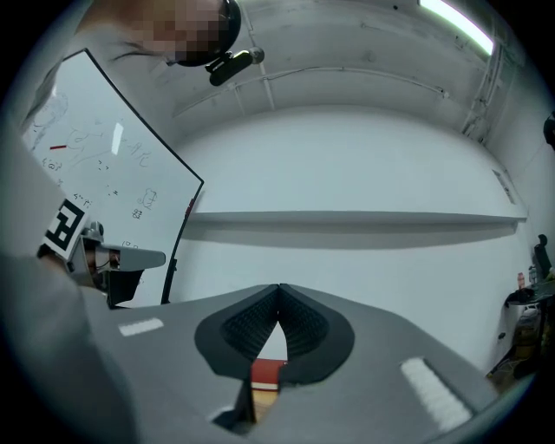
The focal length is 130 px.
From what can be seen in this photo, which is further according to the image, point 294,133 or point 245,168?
point 294,133

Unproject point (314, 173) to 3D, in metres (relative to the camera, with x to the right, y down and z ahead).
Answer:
(0.202, -0.273, 0.741)

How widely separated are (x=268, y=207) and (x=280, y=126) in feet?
3.173

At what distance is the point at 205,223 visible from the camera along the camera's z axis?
93.6 centimetres

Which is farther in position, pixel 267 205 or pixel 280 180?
pixel 280 180

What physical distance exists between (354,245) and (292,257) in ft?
1.128

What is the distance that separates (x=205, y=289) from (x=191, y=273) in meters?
0.170

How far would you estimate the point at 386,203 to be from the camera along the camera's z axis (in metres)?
0.561

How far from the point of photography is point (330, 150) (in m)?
0.820

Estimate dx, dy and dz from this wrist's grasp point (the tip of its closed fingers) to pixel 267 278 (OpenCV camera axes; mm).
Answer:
(-62, 270, 559)

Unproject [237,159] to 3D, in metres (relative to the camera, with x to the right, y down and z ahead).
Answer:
(-0.347, -0.475, 0.974)

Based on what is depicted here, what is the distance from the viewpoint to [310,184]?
70.6 centimetres

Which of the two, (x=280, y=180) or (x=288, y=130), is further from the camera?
(x=288, y=130)

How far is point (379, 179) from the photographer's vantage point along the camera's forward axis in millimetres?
633

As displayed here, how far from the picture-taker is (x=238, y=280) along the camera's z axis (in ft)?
2.251

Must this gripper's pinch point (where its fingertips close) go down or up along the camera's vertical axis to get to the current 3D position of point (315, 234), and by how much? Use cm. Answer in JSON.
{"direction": "down", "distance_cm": 3.6}

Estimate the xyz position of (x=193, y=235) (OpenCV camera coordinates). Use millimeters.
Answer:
(-672, 129, 906)

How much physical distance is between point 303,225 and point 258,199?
0.981 ft

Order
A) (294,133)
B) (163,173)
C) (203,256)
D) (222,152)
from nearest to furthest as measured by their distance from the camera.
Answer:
(163,173) → (203,256) → (294,133) → (222,152)

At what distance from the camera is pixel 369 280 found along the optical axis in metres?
0.551

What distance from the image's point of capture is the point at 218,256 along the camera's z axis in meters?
0.782

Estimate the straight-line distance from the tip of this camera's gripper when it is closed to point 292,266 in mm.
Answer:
604

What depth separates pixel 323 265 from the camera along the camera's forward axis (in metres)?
0.640

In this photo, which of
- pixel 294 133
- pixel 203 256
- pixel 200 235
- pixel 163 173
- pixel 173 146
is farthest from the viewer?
pixel 173 146

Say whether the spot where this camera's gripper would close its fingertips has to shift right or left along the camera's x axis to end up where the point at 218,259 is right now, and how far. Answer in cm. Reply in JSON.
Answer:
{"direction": "left", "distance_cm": 38.5}

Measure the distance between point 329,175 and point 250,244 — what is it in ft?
2.046

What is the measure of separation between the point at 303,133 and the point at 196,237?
3.971 feet
